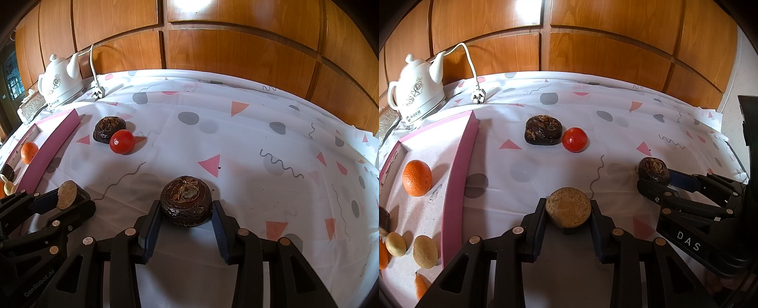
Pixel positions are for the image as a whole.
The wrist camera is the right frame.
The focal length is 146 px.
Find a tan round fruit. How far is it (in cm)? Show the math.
Location: (568, 206)
Edges: (551, 219), (586, 195)
Apparent size = sqrt((586 - 551)**2 + (219 - 195)**2) = 42 px
Actual size ~ 3.1 cm
Distance from the camera = focal length * actual size / apparent size = 146 * 3.1 / 42 = 10.8 cm
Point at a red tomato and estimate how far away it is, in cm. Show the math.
Location: (575, 139)
Edges: (565, 131), (584, 149)
Apparent size = sqrt((584 - 565)**2 + (149 - 131)**2) = 26 px
Actual size ~ 3.0 cm
Distance from the camera = focal length * actual size / apparent size = 146 * 3.0 / 26 = 16.8 cm
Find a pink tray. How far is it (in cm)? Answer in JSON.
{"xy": [458, 170], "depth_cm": 10.4}
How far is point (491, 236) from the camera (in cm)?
9.2
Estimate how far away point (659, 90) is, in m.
0.349
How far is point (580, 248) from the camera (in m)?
0.097
